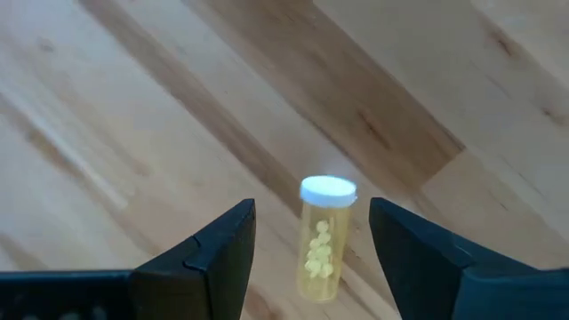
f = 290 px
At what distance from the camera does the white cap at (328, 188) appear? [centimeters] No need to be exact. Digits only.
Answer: 15
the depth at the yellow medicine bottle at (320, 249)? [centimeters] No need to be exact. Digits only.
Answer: 16
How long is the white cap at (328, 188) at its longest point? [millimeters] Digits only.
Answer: 29
